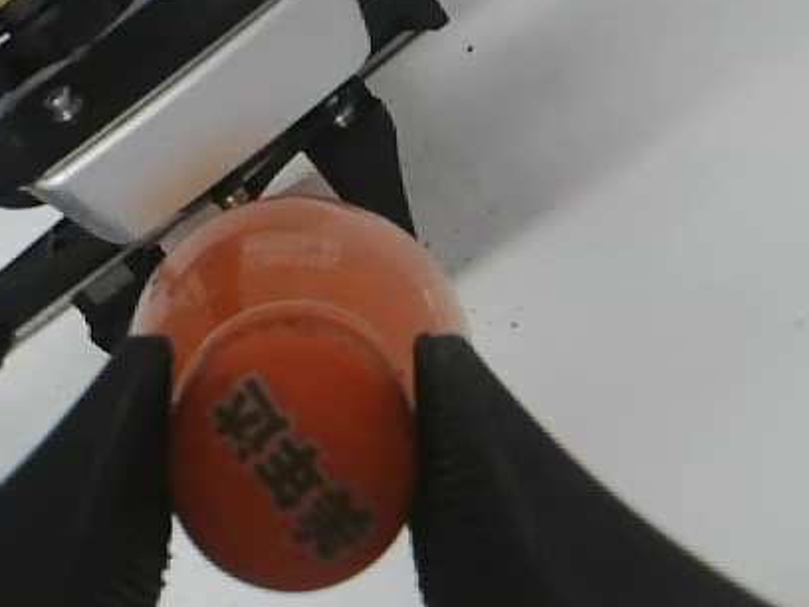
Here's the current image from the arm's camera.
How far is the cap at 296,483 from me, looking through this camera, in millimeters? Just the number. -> 104
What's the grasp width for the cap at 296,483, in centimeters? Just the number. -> 2.6
